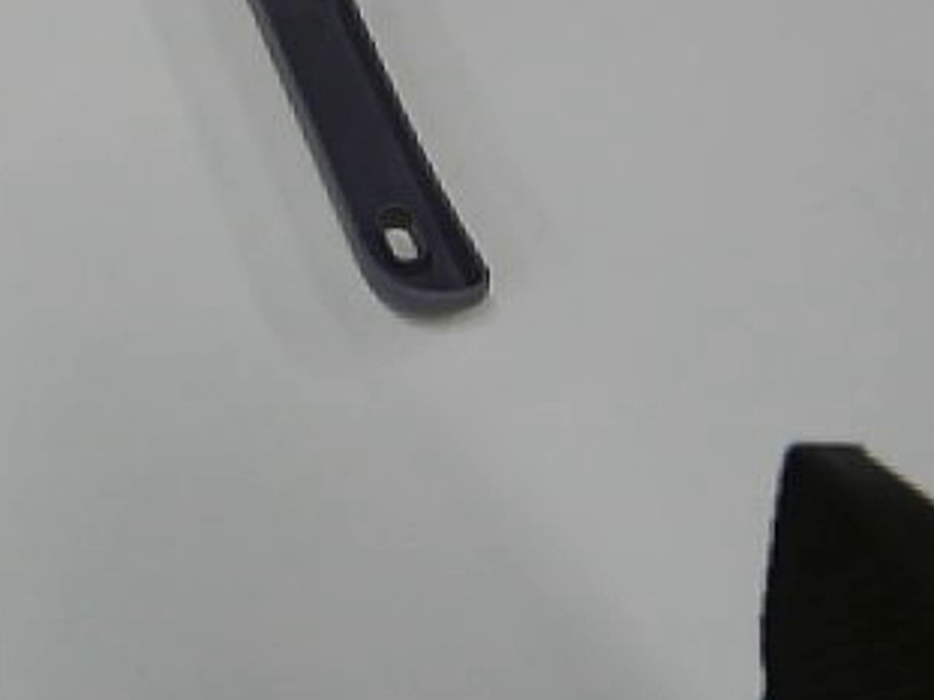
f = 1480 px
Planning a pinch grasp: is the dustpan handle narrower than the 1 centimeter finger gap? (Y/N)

N

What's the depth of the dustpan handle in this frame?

42.5 centimeters

